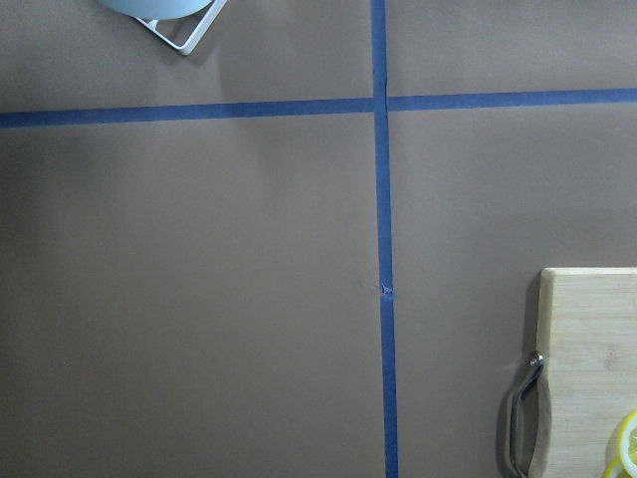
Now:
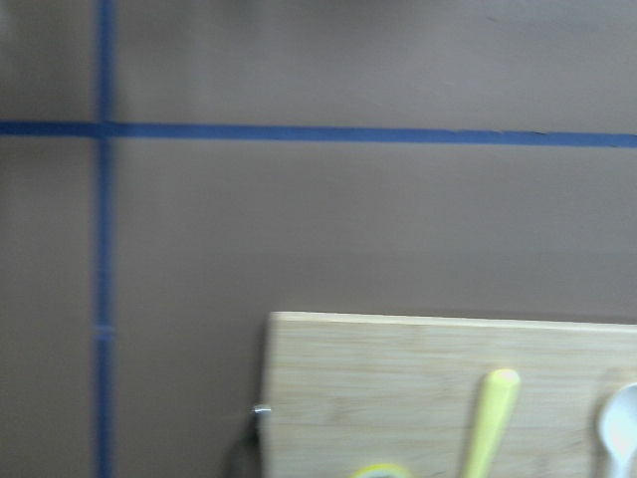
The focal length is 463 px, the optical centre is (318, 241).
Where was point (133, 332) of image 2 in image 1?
[412, 293]
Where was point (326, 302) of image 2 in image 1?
[590, 254]
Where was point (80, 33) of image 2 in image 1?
[355, 12]
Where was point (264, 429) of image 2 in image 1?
[546, 376]
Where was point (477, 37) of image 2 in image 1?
out of view
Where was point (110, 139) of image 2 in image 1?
[385, 113]
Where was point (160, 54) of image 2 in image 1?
[430, 26]
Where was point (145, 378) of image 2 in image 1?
[424, 336]
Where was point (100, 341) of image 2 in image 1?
[381, 303]
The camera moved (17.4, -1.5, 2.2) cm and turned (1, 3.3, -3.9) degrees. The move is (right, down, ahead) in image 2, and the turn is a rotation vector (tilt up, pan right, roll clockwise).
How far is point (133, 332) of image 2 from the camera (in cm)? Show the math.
In image 1: (412, 293)
Lens distortion: small
With the camera's turn undone = (412, 293) rotated by (-1, -3.3, 3.9) degrees = (381, 306)
Shift in x = 381 - 133 = 248 px
Pixels from centre = 381 - 318 = 63 px
Depth = (focal length · move right - pixels from centre · move ahead) / shift = (463 · 17.4 - 63 · 2.2) / 248 = (8056.2 - 138.6) / 248 = 7917.6 / 248 = 31.9 cm
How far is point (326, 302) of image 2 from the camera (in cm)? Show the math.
In image 1: (590, 254)
Lens distortion: small
With the camera's turn undone = (590, 254) rotated by (-1, -3.3, 3.9) degrees = (554, 279)
Shift in x = 554 - 326 = 228 px
Pixels from centre = 554 - 318 = 236 px
Depth = (focal length · move right - pixels from centre · move ahead) / shift = (463 · 17.4 - 236 · 2.2) / 228 = (8056.2 - 519.2) / 228 = 7537 / 228 = 33.1 cm
